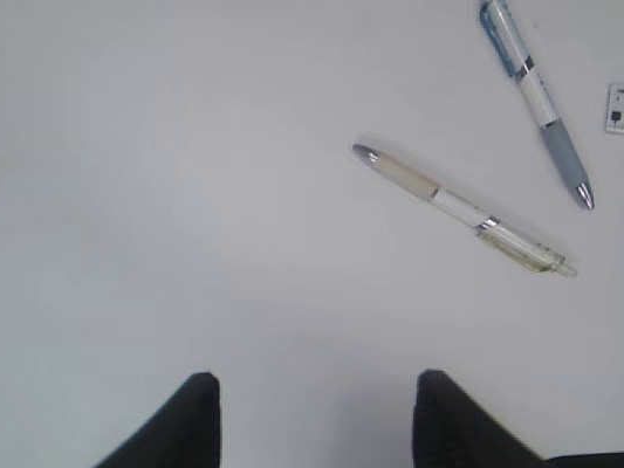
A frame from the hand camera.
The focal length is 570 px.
(1) What's the lateral misalignment of the cream pen at pixel (465, 210) relative to the jaws? Use a full sentence.
Solution: The left/right displacement of the cream pen at pixel (465, 210) relative to the tool tip is 8.8cm to the right.
(2) Determine if the end effector, advanced 40cm along its pointing direction, would still be short of the cream pen at pixel (465, 210).
Solution: No
